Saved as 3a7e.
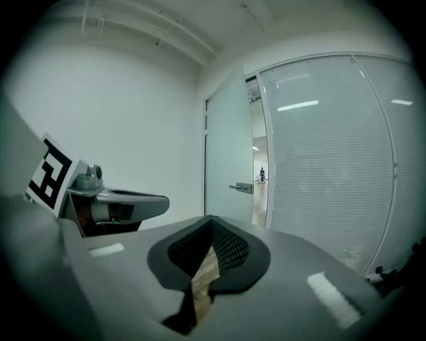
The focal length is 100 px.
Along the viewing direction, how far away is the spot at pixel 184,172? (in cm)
135
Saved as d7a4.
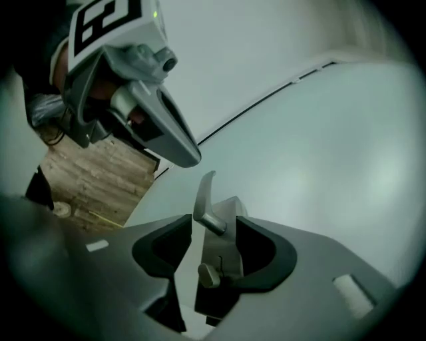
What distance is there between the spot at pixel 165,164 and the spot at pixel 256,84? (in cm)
103
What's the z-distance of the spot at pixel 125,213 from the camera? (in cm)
67
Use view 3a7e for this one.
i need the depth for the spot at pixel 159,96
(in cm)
114
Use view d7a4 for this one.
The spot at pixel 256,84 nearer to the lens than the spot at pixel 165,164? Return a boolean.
true
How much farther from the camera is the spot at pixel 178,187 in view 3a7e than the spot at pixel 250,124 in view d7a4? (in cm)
71
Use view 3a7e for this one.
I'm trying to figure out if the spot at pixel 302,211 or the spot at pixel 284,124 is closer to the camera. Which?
spot at pixel 302,211
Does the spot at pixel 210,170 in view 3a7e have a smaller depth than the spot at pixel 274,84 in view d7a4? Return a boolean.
false
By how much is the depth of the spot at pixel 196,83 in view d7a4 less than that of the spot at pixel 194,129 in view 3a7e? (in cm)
92
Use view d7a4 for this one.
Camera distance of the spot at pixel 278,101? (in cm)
52
